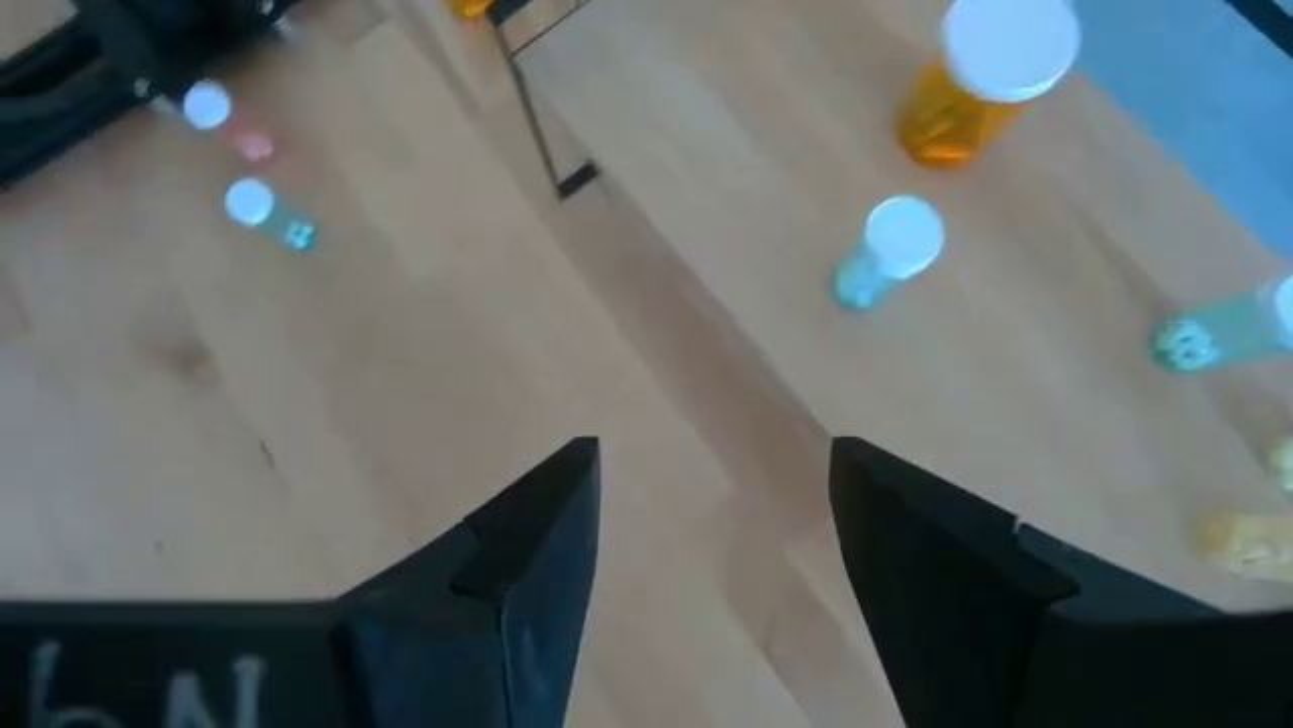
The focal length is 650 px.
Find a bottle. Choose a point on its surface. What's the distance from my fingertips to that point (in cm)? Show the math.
Where the fingertips would meet: pixel (704, 471), depth: about 10.9 cm
Bottle: pixel (900, 245), depth: about 21.7 cm
Ahead = object depth - fingertip depth = 21.7 - 10.9 = 10.8 cm
Right of the fingertips: about 7.6 cm
Down from the fingertips: about -5.7 cm
Straight-line distance = sqrt(ahead^2 + right^2 + down^2) = sqrt(10.8^2 + 7.6^2 + (-5.7)^2) = 14.4 cm
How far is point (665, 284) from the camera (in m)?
0.436
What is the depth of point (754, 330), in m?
0.279
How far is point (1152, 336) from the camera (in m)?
0.264
